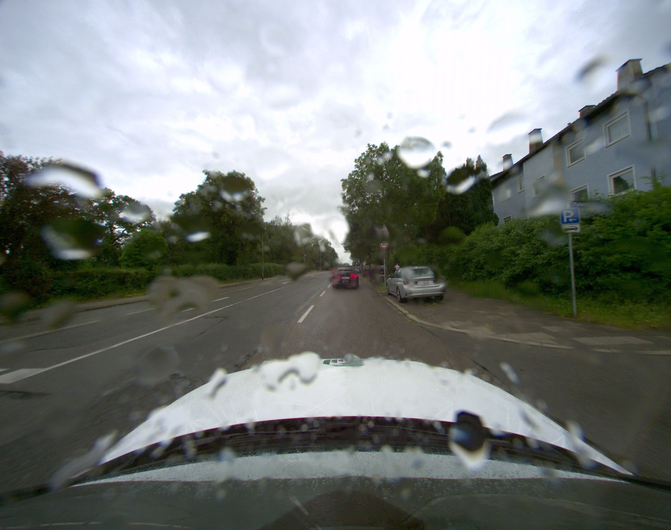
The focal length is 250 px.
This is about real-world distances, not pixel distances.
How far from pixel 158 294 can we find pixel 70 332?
1117 cm

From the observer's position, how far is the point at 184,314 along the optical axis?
8.44m

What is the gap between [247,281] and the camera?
98.9 feet

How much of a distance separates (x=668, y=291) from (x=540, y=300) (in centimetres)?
259

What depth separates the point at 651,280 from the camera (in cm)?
593

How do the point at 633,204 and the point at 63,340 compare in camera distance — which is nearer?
the point at 63,340

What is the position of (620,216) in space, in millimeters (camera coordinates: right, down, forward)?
(7242, -1192, 6490)

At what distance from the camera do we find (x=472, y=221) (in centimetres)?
1768

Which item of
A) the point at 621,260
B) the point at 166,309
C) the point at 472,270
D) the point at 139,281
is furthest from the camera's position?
the point at 139,281

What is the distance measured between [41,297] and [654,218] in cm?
2122

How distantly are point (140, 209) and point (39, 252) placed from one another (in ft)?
136

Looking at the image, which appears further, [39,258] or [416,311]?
[39,258]

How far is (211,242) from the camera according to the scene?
28.3 metres

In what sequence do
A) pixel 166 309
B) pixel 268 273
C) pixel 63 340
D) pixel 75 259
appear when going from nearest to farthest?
1. pixel 63 340
2. pixel 166 309
3. pixel 75 259
4. pixel 268 273

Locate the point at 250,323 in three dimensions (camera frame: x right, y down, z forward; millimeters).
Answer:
(-2494, 1639, 6949)

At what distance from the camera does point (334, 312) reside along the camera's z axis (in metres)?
8.39

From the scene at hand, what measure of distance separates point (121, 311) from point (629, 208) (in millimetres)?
16948

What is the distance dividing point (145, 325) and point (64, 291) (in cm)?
1052

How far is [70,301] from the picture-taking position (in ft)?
40.3

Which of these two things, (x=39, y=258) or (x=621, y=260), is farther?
(x=39, y=258)

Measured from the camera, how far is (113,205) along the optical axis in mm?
42512

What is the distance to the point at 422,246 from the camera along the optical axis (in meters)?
22.3

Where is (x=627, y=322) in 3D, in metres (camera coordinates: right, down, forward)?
(6.50, 1.31, 5.68)
